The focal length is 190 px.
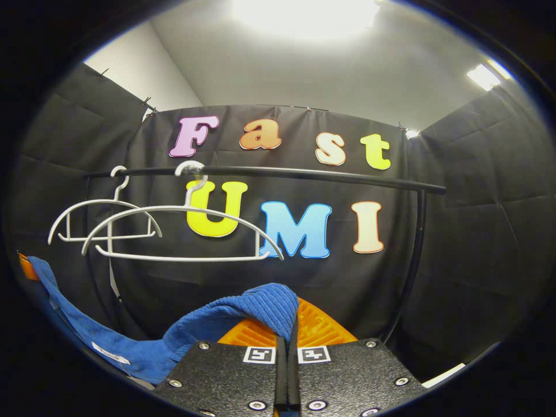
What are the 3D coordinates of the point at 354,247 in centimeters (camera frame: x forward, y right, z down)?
(84.5, 37.8, 21.5)

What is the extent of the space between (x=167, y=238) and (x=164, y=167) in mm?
674

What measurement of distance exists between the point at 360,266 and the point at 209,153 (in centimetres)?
103.1

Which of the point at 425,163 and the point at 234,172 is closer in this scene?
the point at 234,172

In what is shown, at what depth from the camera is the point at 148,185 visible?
85.3cm

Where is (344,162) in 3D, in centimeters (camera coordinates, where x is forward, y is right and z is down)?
(93.8, 35.8, -28.7)

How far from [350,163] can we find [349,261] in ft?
1.943

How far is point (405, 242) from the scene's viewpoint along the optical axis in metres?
0.817

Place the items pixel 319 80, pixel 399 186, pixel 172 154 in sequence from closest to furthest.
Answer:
1. pixel 399 186
2. pixel 172 154
3. pixel 319 80

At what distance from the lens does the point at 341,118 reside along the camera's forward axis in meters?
0.999

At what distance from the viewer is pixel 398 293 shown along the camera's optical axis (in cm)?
75.3

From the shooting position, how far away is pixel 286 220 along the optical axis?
2.868ft

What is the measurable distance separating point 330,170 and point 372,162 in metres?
0.274

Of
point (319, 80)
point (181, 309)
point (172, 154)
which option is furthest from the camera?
point (319, 80)

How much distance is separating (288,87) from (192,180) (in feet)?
6.387

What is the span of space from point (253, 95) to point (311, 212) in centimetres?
222.2

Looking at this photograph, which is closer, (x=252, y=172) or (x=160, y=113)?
(x=252, y=172)

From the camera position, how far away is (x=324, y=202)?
0.894 m

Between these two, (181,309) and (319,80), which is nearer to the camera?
(181,309)

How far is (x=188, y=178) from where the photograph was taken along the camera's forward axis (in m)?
0.888

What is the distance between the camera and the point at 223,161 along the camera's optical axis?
36.13 inches

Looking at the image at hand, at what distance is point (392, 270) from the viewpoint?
811mm

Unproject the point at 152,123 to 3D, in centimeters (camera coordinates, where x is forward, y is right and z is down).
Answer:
(90.1, -85.3, -64.7)
